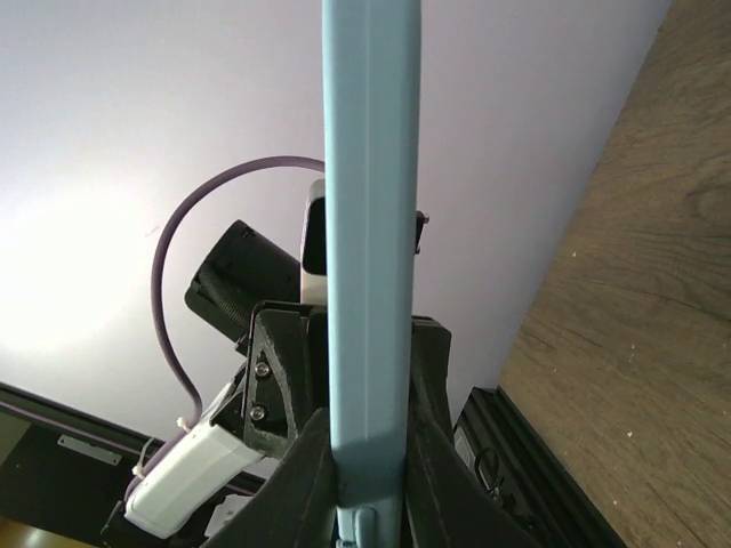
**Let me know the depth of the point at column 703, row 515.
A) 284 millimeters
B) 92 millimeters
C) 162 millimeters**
A) 284 millimeters

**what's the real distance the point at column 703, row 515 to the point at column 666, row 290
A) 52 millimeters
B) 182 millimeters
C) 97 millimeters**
B) 182 millimeters

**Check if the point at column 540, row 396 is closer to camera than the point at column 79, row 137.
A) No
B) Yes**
B) Yes

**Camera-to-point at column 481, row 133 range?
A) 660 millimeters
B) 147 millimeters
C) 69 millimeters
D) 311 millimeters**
A) 660 millimeters

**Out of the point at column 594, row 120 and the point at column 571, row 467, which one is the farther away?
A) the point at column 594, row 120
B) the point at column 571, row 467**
A) the point at column 594, row 120

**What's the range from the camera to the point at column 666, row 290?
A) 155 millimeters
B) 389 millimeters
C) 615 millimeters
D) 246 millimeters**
B) 389 millimeters

